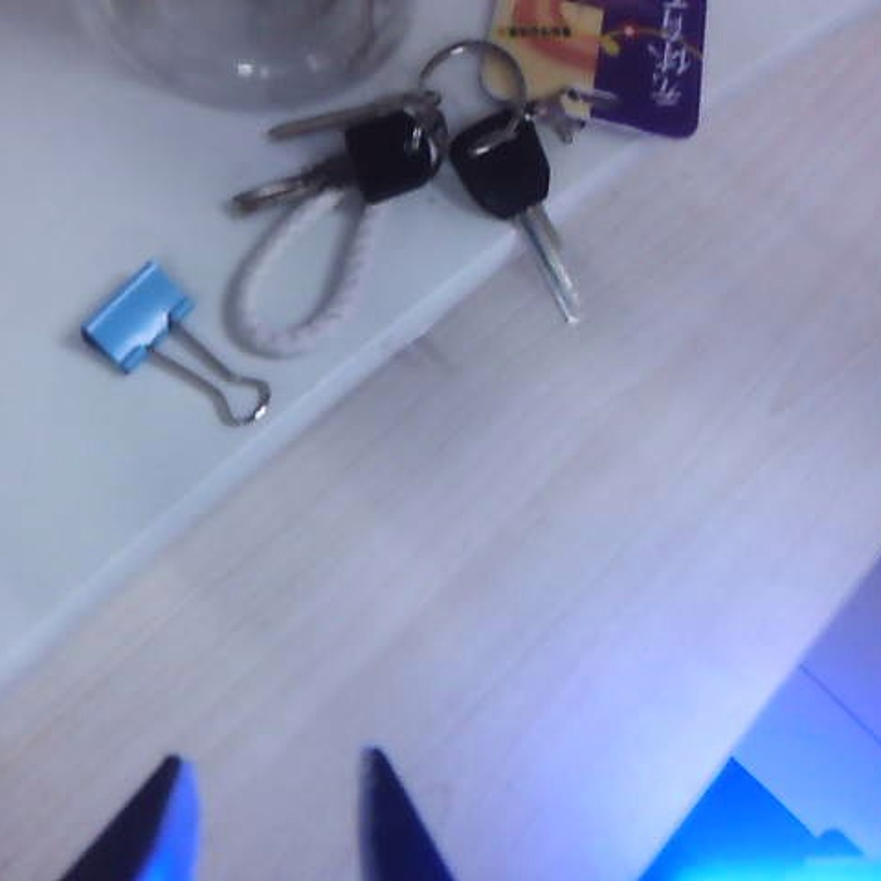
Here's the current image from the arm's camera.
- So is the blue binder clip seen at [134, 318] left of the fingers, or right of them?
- For the blue binder clip seen at [134, 318], it's left.
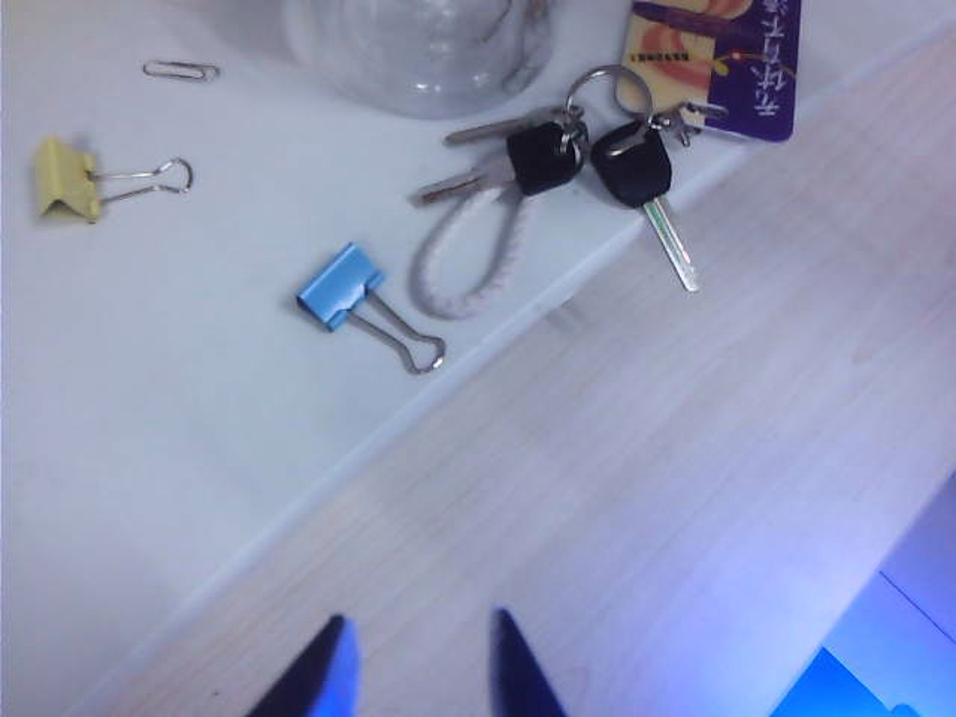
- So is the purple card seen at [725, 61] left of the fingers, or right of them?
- For the purple card seen at [725, 61], it's right.
